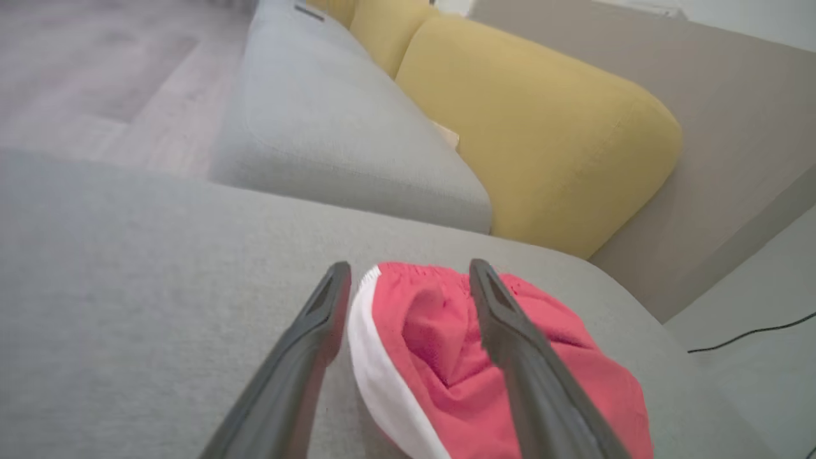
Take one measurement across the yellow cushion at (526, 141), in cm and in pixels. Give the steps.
Physical span ~ 45.4 cm
Endpoints: (492, 226), (562, 55)
Span in the image = sqrt((562 - 492)**2 + (226 - 55)**2) = 185 px
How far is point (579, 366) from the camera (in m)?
0.199
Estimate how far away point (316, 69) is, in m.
0.799
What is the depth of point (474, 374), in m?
0.176
